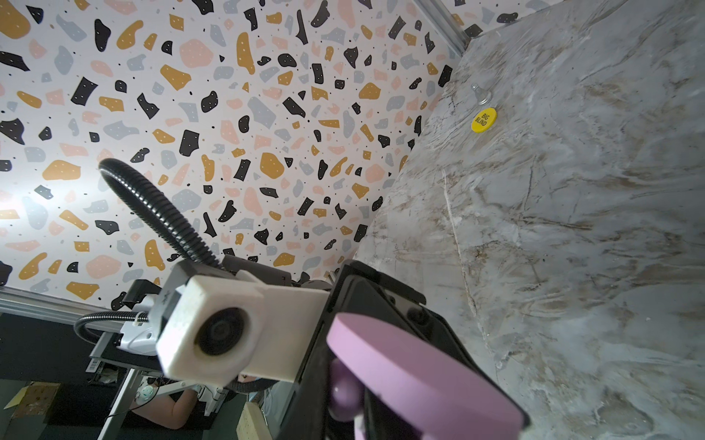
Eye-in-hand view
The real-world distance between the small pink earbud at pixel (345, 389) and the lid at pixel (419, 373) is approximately 3 cm.
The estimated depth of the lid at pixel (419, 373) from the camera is 6 cm.
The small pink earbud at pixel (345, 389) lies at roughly 8 cm from the camera.
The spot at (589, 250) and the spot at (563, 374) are 14 cm apart.
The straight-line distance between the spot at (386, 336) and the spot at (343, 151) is 66 cm.
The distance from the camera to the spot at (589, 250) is 29 cm.
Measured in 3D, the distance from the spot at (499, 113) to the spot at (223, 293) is 56 cm.
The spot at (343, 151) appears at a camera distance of 69 cm.
